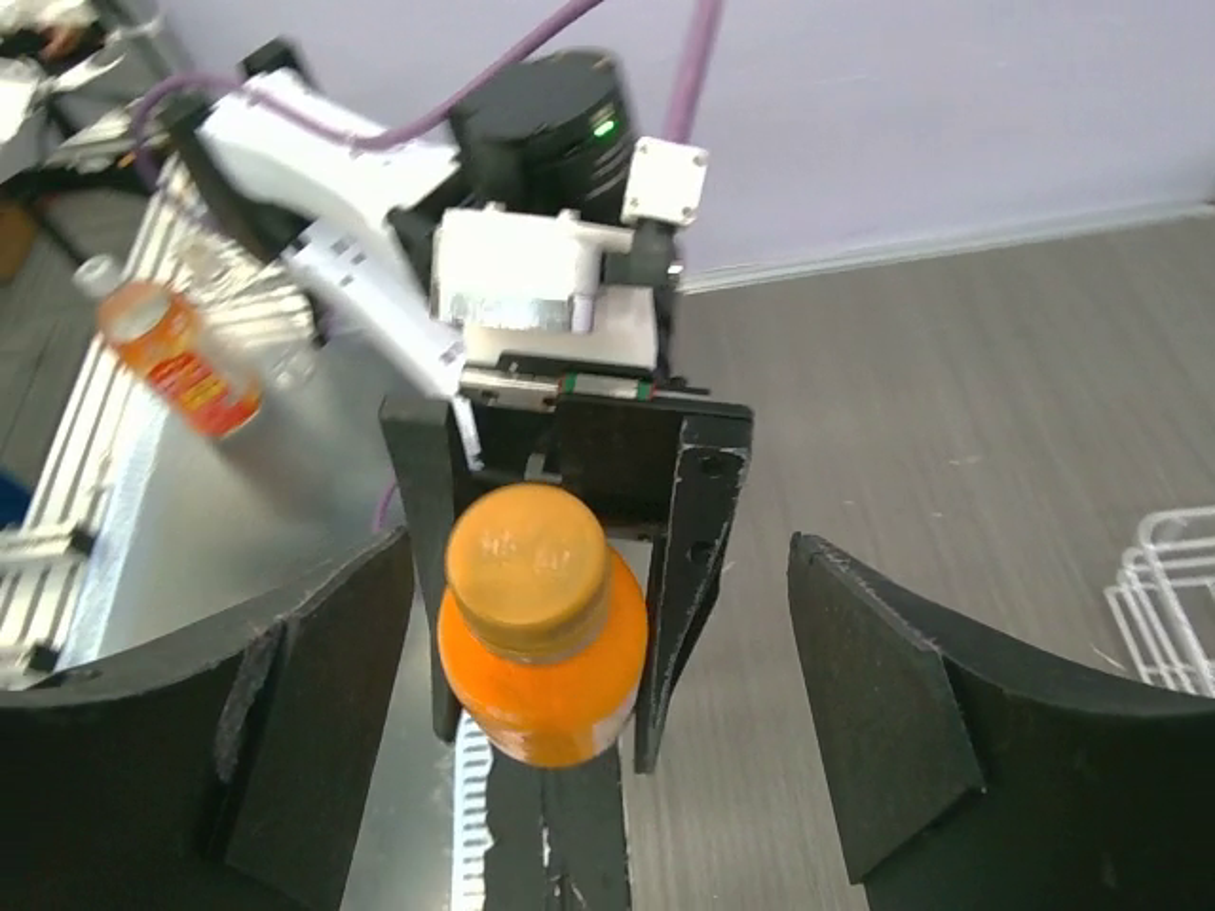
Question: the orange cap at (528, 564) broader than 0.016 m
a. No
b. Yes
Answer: b

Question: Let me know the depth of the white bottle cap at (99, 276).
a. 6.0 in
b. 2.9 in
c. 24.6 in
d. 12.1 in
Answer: c

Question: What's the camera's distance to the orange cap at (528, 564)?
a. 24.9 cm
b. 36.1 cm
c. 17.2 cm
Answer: c

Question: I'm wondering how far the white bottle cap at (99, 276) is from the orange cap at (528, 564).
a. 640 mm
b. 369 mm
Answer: a

